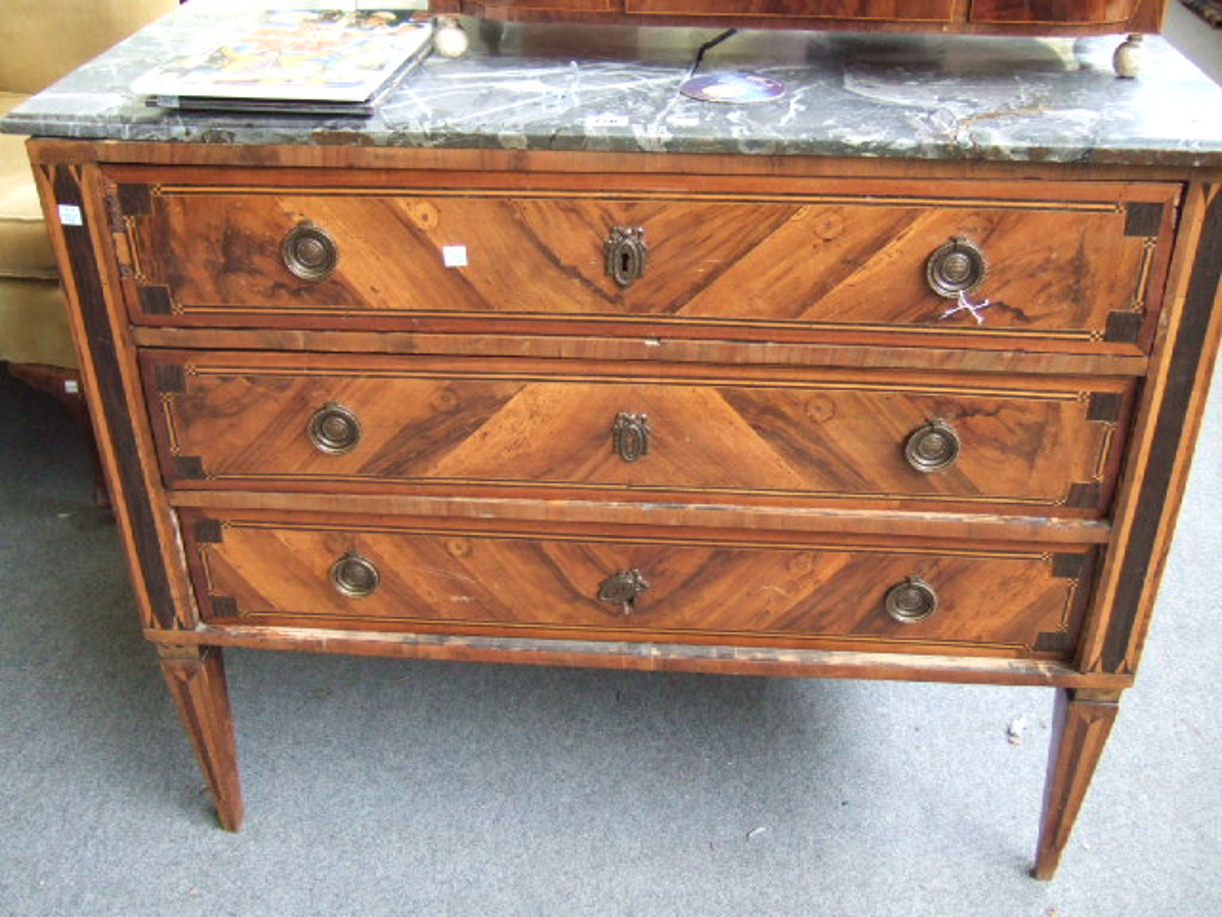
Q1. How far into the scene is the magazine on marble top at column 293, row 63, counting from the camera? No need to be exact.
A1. Roughly 2.0 m.

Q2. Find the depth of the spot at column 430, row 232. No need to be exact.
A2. Roughly 2.0 m.

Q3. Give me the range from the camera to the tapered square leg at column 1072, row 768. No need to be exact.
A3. Roughly 2.3 m.

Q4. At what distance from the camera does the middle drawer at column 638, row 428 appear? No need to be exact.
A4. Roughly 2.1 m.

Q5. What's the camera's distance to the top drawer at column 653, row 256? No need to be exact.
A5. Roughly 2.0 m.

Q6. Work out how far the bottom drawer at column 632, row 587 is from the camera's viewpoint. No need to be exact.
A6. Roughly 2.2 m.

